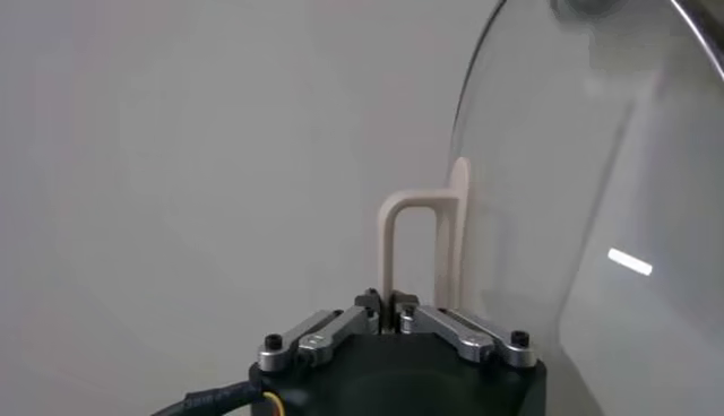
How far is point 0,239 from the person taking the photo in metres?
0.626

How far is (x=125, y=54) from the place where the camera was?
537mm

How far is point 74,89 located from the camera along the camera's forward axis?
1.823 feet

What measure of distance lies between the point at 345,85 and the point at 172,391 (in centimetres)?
65.1

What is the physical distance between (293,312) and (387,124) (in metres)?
0.356

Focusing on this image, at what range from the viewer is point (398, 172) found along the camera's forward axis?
563 millimetres

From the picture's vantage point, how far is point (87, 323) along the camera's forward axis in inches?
26.31

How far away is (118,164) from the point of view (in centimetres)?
58.5

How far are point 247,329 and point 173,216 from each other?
0.768 feet

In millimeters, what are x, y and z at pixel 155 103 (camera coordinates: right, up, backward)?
(-316, 162, -554)

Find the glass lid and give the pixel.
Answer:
[589, 227]

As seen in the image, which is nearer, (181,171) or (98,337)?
(181,171)

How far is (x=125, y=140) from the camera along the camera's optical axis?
0.573m

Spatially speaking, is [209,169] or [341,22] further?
[209,169]

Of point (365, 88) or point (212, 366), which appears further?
point (212, 366)

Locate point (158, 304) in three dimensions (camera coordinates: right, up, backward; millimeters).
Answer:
(-369, -166, -658)

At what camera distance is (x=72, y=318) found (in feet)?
2.179

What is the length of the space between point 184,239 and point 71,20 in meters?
0.353
